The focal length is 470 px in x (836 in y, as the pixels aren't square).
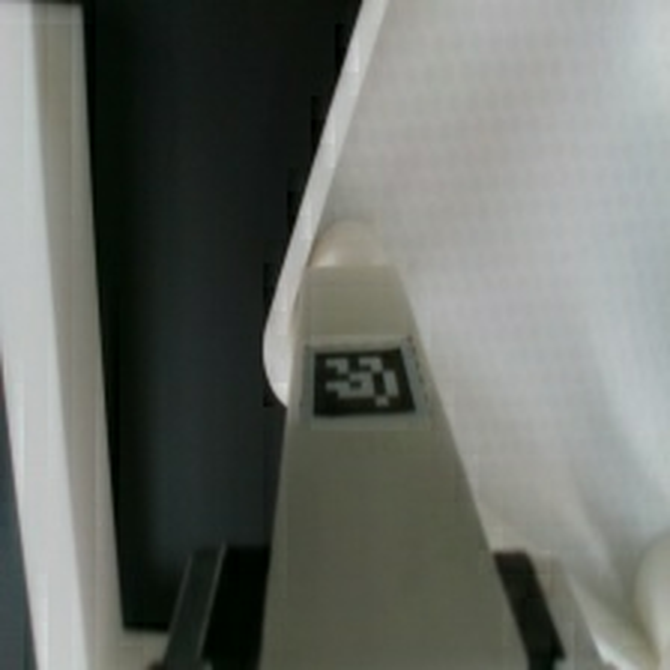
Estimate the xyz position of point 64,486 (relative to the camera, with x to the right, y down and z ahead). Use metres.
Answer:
(-0.104, 0.033, 0.179)

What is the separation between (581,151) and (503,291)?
0.04 meters

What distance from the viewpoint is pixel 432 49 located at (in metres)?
0.17

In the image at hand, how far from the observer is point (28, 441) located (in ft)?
0.58

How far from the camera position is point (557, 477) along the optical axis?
0.20m

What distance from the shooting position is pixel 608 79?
17.5cm

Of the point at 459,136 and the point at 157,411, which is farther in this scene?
the point at 157,411

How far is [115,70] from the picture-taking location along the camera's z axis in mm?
181

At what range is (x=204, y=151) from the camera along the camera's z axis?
0.609 ft

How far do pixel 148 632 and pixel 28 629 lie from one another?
0.06 meters

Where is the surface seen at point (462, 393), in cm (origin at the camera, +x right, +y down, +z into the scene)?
(5.1, 1.5, 19.8)

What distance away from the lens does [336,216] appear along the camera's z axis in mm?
186

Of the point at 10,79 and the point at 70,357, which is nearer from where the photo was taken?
the point at 10,79

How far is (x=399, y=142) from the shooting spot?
0.18 m

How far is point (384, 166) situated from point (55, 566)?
0.512ft

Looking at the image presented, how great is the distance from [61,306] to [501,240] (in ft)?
0.55

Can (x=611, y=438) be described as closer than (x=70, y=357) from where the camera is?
No

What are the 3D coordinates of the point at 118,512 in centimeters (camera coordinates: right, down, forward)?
(-10.1, 4.7, 21.6)

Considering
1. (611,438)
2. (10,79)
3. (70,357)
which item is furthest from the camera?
(611,438)

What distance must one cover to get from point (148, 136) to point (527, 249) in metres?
0.15

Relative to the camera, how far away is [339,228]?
184 mm

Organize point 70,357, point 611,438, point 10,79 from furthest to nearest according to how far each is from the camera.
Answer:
1. point 611,438
2. point 70,357
3. point 10,79

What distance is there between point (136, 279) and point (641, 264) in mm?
204
